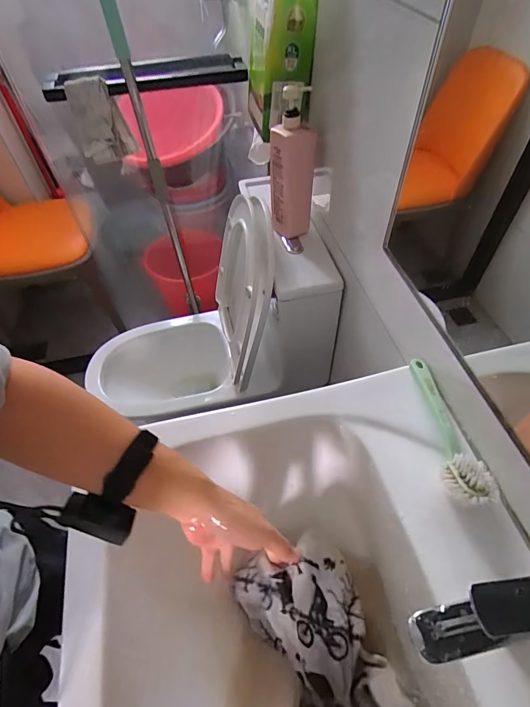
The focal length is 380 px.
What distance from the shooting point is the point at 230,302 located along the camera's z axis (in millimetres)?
1187

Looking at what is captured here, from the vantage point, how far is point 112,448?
36.0cm

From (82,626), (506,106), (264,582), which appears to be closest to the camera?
(82,626)

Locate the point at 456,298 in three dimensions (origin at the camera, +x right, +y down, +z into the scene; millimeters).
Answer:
(923, -266, 1851)

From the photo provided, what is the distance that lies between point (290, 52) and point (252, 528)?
2.639 feet

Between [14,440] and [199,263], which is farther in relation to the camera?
[199,263]

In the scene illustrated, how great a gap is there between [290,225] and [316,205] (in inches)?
9.67

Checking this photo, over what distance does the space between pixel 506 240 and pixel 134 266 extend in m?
1.617

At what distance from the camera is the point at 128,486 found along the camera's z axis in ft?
1.219

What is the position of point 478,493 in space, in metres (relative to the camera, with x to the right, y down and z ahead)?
(0.233, 0.153, 0.419)

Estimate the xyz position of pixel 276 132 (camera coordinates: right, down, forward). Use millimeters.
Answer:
(22, -433, 753)

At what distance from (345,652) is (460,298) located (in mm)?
1751

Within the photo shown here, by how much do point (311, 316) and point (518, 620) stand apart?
88.8 cm

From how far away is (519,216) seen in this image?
5.307ft

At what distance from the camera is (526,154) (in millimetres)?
1493

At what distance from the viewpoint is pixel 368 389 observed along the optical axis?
0.550 metres

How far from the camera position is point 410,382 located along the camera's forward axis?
53.9 centimetres

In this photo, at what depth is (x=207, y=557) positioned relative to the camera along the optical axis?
1.500 ft

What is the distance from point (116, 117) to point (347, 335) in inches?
31.62

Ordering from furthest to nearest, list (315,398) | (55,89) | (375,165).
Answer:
(375,165) → (55,89) → (315,398)

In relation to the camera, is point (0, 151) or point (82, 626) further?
point (0, 151)

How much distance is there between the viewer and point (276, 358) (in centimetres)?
121.0
